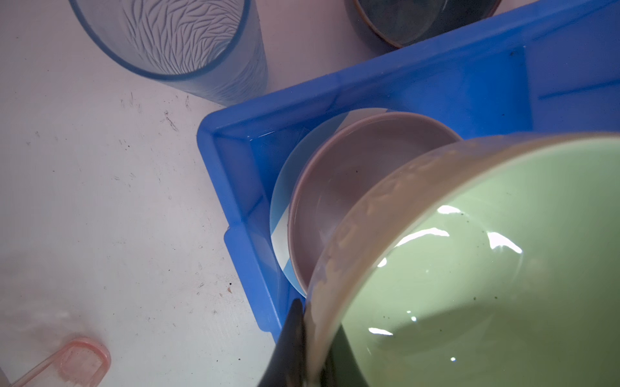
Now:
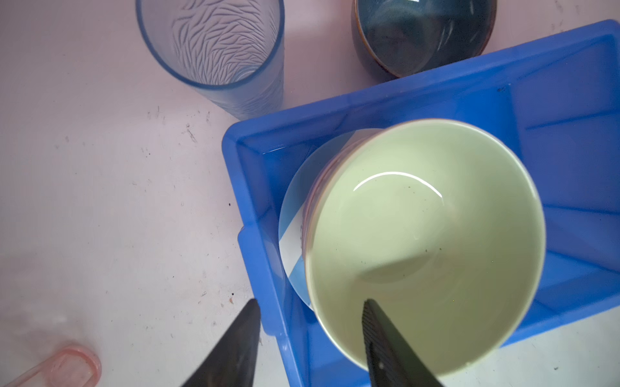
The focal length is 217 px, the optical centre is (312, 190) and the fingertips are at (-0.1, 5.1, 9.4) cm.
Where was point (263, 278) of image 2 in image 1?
[253, 278]
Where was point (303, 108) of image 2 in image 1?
[286, 92]
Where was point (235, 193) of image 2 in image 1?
[216, 191]
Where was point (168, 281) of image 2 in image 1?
[164, 274]
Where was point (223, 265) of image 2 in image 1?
[218, 257]
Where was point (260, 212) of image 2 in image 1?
[248, 207]
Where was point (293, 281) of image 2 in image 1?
[288, 274]
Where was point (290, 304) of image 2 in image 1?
[285, 296]
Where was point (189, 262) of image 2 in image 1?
[184, 256]
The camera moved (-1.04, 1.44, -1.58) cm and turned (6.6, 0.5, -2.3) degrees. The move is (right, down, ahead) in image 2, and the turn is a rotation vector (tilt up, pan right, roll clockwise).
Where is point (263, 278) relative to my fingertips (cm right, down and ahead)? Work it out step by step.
Same point in image 1: (253, 278)
Lens distortion: small
With the camera's turn undone = (253, 278) rotated by (-6.6, -0.5, 2.3) degrees = (243, 306)
Shift in y = 306 − 278 = 28 px
Pixels from centre = 306 − 190 = 116 px
Depth = (focal length × move down − pixels from centre × move ahead) / shift = (217 × 1.44 − 116 × (-1.58)) / 28 = (312.48 − (-183.28)) / 28 = 495.76 / 28 = 17.7 cm
Right of the camera ≈ -4.0 cm
Down from the camera ≈ 6.7 cm
Offset = (right, down, depth) − fingertips = (-4.0, 6.7, 17.7) − (-0.1, 5.1, 9.4) = (-3.9, 1.6, 8.3) cm
Between the fingers? no
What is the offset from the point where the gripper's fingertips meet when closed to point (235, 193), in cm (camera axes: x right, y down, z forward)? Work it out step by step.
Same point in image 1: (216, 191)
Lens distortion: small
With the camera's turn undone = (216, 191) rotated by (-6.6, -0.5, 2.3) degrees = (213, 212)
Shift in x = 213 − 235 = -22 px
Pixels from centre = 213 − 312 = -99 px
Depth = (focal length × move right − pixels from centre × move ahead) / shift = (217 × (-1.04) − (-99) × (-1.58)) / (-22) = (-225.68 − 156.42) / (-22) = -382.1 / (-22) = 17.4 cm
Right of the camera = (x − centre x) × depth / focal length = (235 − 312) × 17.4 / 217 = -6.2 cm
Down from the camera = (y − centre y) × depth / focal length = (193 − 190) × 17.4 / 217 = 0.2 cm
Offset = (right, down, depth) − fingertips = (-6.2, 0.2, 17.4) − (-0.1, 5.1, 9.4) = (-6.1, -4.9, 8.0) cm
Between the fingers? no
